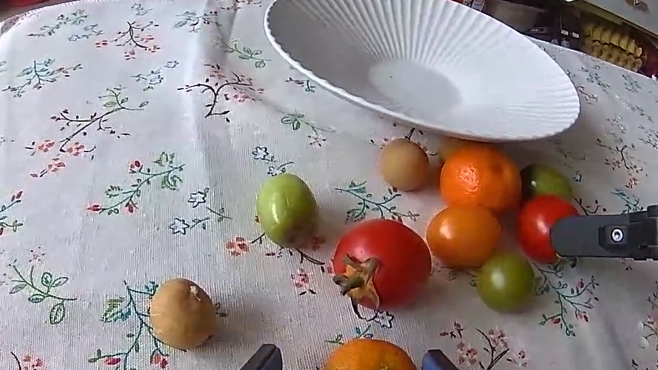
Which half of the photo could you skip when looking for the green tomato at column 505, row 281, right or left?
left
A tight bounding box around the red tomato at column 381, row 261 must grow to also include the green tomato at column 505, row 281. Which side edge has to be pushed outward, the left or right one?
right
